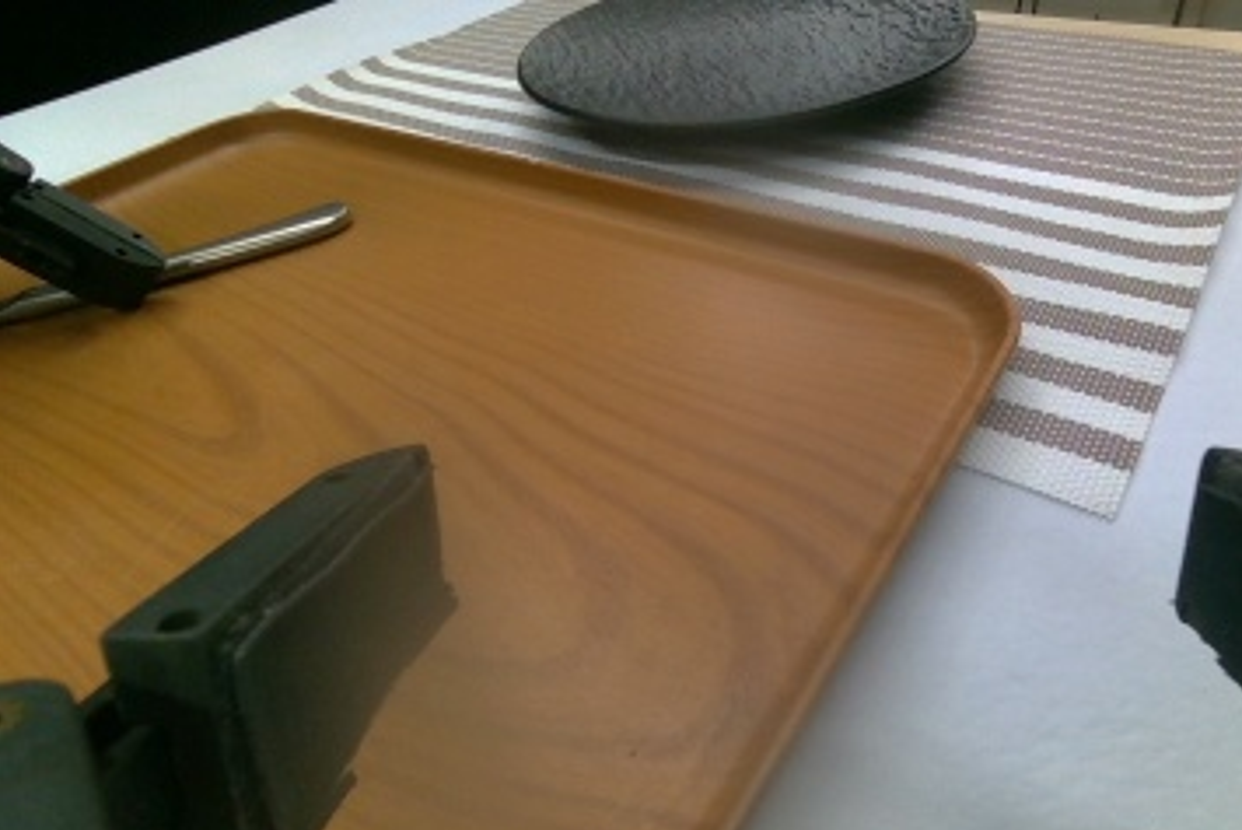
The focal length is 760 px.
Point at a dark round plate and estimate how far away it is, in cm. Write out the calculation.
Pixel: (641, 61)
Edges: (519, 64), (946, 64)
Span in the image = 946 - 519 = 427 px
True span ~ 19.0 cm
Distance = focal length * true span / span in the image = 760 * 19.0 / 427 = 33.8 cm
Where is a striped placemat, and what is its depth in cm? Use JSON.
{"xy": [1054, 166], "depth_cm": 27.6}
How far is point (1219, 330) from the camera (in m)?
0.207
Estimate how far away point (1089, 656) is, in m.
0.144
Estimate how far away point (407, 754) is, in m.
0.138
